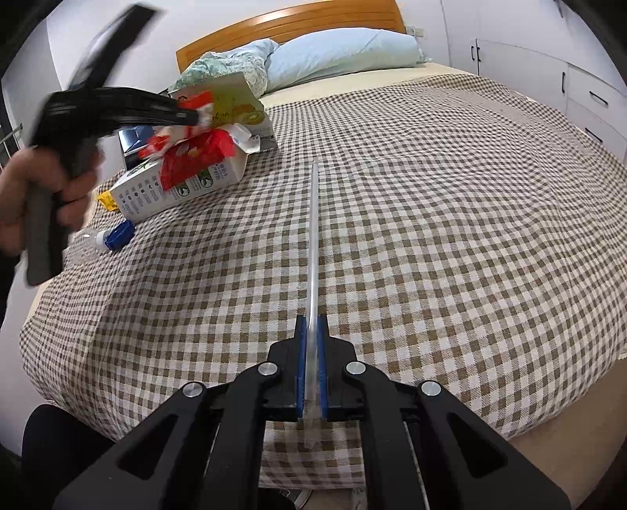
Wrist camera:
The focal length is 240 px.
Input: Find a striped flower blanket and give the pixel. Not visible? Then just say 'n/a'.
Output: n/a
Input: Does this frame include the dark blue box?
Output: yes
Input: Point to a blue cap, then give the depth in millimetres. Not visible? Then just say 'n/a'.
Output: (117, 237), 269 millimeters
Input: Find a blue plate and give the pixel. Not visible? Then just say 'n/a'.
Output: n/a
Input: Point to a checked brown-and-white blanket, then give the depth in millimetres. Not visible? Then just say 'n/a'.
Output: (431, 235), 183 millimeters
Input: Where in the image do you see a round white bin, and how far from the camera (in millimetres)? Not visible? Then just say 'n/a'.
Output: n/a
